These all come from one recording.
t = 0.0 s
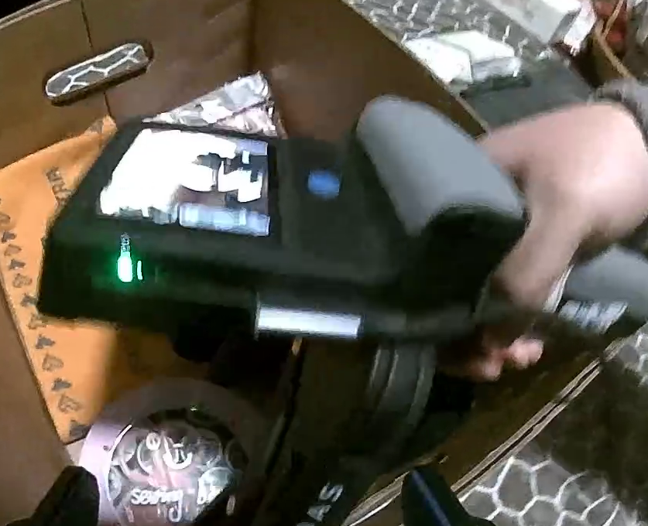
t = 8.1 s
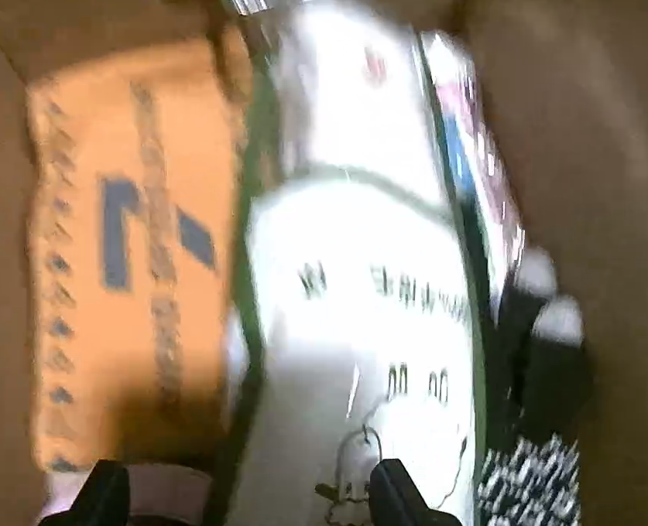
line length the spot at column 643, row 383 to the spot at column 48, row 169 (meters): 0.291
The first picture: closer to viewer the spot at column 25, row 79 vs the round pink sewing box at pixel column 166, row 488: round pink sewing box at pixel column 166, row 488
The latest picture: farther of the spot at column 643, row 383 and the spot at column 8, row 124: spot at column 8, row 124
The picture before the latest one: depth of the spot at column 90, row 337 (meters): 0.274
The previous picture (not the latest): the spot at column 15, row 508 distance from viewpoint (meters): 0.124
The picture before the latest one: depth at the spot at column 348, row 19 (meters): 0.273
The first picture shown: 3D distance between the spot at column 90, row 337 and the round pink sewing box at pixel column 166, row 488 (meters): 0.117
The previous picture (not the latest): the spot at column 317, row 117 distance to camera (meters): 0.349
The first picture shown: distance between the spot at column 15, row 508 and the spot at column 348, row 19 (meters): 0.306
